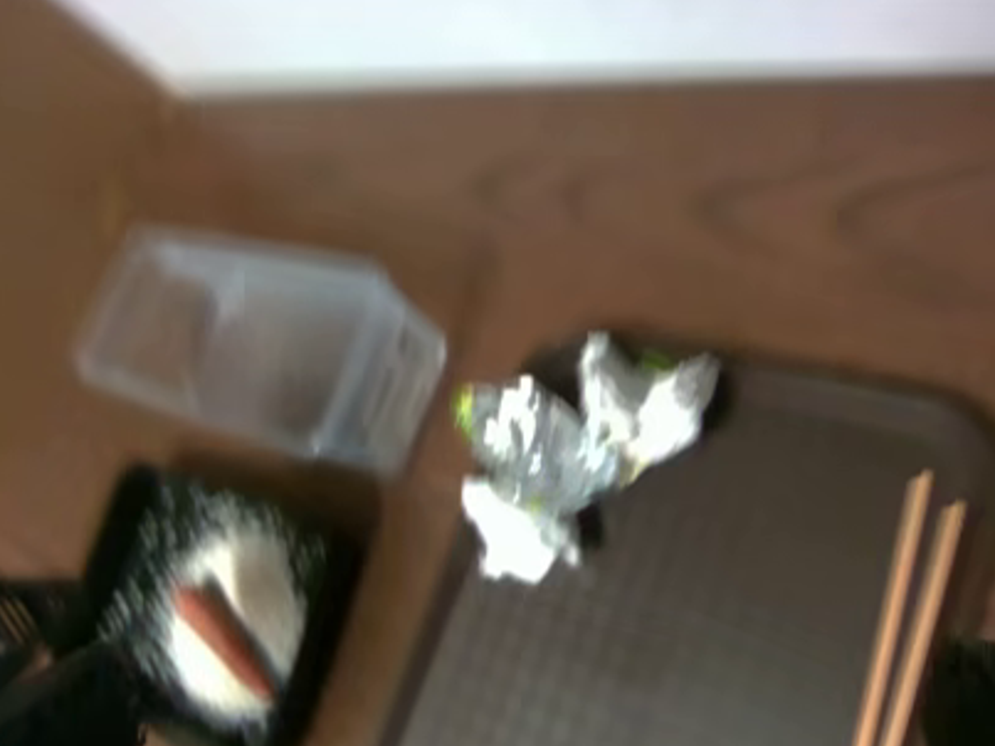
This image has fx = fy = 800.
Input: Q: in the tool frame, how should the end effector translate to align with the black tray at x=623, y=727?
(A) 6.0 centimetres to the right / 27.9 centimetres up
(B) 6.0 centimetres to the left / 27.9 centimetres down
(C) 6.0 centimetres to the right / 27.9 centimetres down
(D) 6.0 centimetres to the left / 27.9 centimetres up
Output: (C) 6.0 centimetres to the right / 27.9 centimetres down
Input: Robot, how far forward along the gripper's axis is the black tray at x=623, y=727 from your fingertips?
(A) 26.8 centimetres
(B) 49.8 centimetres
(C) 14.5 centimetres
Output: (A) 26.8 centimetres
Input: Check: the chopstick at x=919, y=490 lies to the left of the end effector?
(A) No
(B) Yes
Output: (A) No
Input: Would the gripper still be short of the chopstick at x=919, y=490 after advancing 20 centimetres in the direction it points?
(A) No
(B) Yes
Output: (B) Yes
